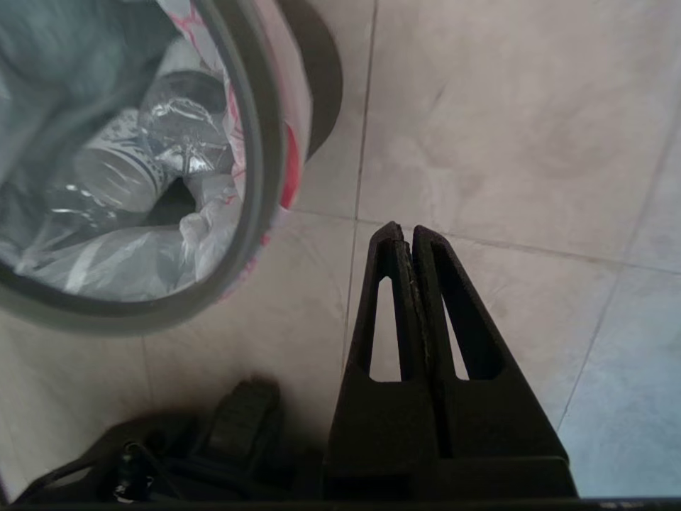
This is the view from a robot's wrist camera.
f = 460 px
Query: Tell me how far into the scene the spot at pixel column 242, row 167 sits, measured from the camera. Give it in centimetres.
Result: 25.3cm
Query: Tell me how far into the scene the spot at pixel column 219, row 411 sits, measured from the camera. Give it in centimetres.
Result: 59.6cm
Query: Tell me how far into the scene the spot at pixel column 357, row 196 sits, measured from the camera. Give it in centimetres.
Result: 52.4cm
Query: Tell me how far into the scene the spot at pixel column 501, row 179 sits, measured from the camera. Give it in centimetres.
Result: 47.4cm
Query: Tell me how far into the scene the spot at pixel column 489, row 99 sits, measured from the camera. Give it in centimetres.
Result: 43.8cm
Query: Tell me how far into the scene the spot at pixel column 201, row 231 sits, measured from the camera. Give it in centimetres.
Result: 28.2cm
